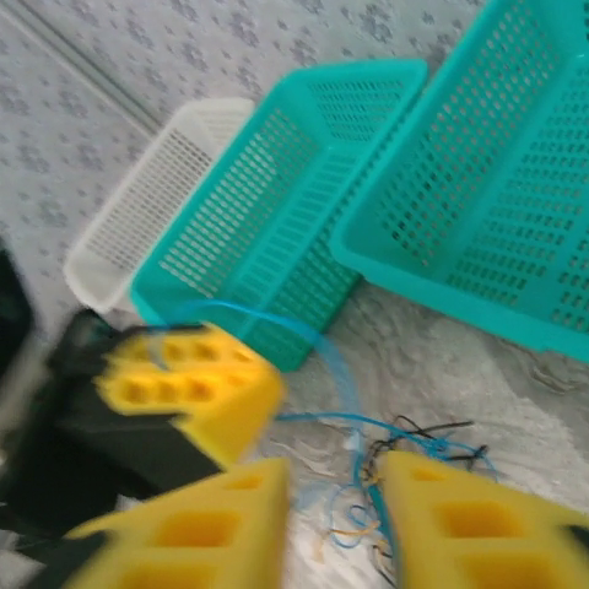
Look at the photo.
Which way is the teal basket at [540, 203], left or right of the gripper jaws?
right
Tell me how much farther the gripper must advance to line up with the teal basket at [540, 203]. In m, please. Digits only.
0.334
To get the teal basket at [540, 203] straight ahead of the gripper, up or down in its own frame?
down
